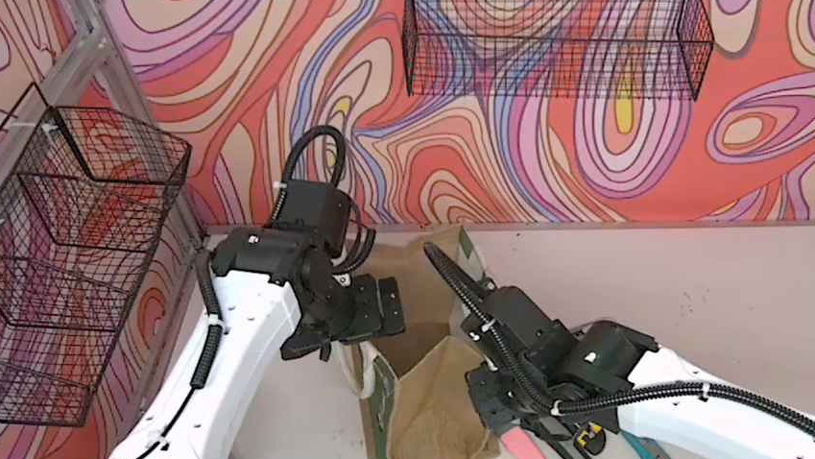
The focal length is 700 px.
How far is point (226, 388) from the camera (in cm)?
49.4
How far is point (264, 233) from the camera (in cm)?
59.0
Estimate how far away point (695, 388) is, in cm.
52.2
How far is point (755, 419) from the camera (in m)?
0.512
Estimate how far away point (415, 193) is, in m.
1.212
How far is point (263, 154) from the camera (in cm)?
114.5
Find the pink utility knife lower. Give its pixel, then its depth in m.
(522, 445), 0.959 m
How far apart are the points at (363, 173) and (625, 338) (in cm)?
72.7
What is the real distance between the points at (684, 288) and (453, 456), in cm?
47.7
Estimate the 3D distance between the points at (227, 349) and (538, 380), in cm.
24.8
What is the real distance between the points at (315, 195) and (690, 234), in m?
0.774
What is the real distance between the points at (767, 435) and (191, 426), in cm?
39.8
